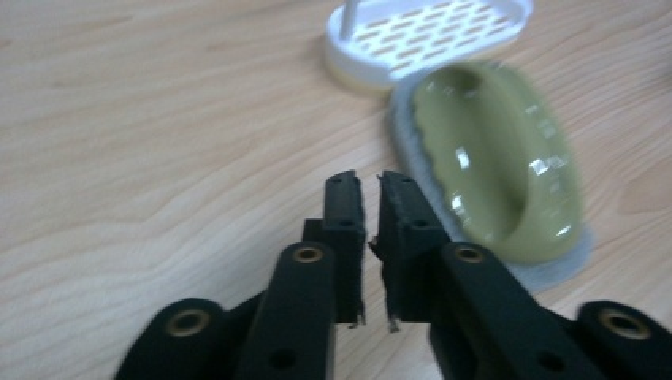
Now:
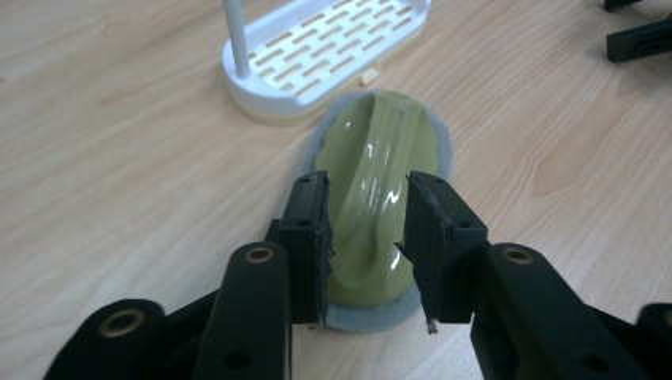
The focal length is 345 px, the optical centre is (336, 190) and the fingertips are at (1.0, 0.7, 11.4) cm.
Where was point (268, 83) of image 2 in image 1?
[364, 55]
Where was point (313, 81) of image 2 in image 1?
[404, 63]
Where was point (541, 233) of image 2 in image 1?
[626, 249]
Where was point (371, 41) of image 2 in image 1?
[463, 41]
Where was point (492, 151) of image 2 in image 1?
[576, 160]
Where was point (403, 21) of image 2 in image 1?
[497, 29]
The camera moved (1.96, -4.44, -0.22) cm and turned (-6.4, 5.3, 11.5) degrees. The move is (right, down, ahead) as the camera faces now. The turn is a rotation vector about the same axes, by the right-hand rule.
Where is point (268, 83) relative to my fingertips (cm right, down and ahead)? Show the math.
Match in image 1: (364, 55)
Lens distortion: small
Without the rotation = (364, 55) rotated by (6.4, -5.3, -11.5) degrees = (300, 9)
Shift in y = 9 − 83 = -74 px
Pixels from centre = 9 − 190 = -181 px
Depth = (focal length × move down − pixels from centre × move ahead) / shift = (345 × (-4.44) − (-181) × (-0.22)) / (-74) = (-1531.8 − 39.82) / (-74) = -1571.62 / (-74) = 21.2 cm
Right of the camera = (x − centre x) × depth / focal length = (268 − 336) × 21.2 / 345 = -4.2 cm
Down from the camera = (y − centre y) × depth / focal length = (83 − 190) × 21.2 / 345 = -6.6 cm
Offset = (right, down, depth) − fingertips = (-4.2, -6.6, 21.2) − (1.0, 0.7, 11.4) = (-5.2, -7.3, 9.8) cm
Between the fingers? no
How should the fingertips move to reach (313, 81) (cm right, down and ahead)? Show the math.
Match in image 1: (404, 63)
Lens distortion: small
Without the rotation = (404, 63) rotated by (6.4, -5.3, -11.5) degrees = (343, 11)
Shift in y = 11 − 81 = -70 px
Pixels from centre = 11 − 190 = -179 px
Depth = (focal length × move down − pixels from centre × move ahead) / shift = (345 × (-4.44) − (-179) × (-0.22)) / (-70) = (-1531.8 − 39.38) / (-70) = -1571.18 / (-70) = 22.4 cm
Right of the camera = (x − centre x) × depth / focal length = (313 − 336) × 22.4 / 345 = -1.5 cm
Down from the camera = (y − centre y) × depth / focal length = (81 − 190) × 22.4 / 345 = -7.1 cm
Offset = (right, down, depth) − fingertips = (-1.5, -7.1, 22.4) − (1.0, 0.7, 11.4) = (-2.5, -7.8, 11.0) cm
Between the fingers? no
